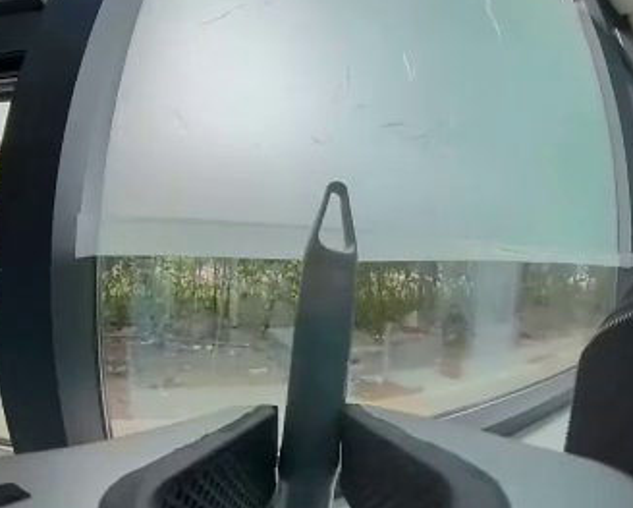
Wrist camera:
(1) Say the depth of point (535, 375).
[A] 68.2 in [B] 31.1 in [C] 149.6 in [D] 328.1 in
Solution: [B]
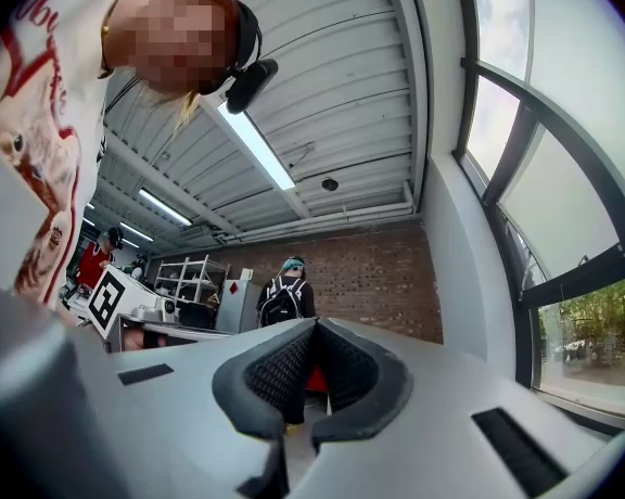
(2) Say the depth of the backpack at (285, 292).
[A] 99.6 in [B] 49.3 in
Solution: [B]
